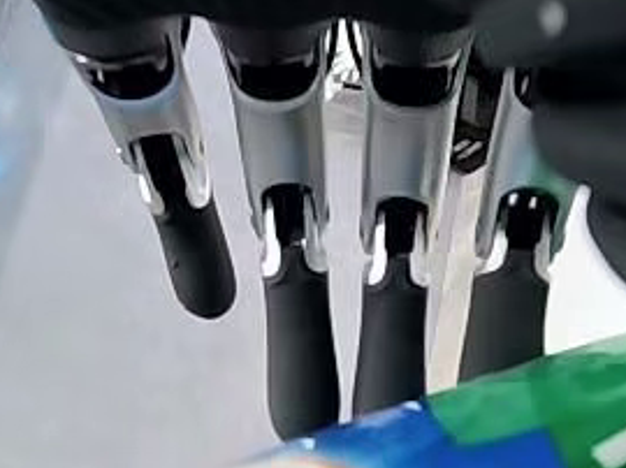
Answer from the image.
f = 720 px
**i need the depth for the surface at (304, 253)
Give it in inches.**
6.3 inches

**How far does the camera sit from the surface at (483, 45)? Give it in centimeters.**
6.9 centimeters

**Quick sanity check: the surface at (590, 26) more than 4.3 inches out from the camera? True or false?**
false

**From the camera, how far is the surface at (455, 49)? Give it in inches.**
5.3 inches

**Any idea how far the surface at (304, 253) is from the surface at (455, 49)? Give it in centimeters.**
5.3 centimeters

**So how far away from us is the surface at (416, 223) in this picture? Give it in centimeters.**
15.8 centimeters

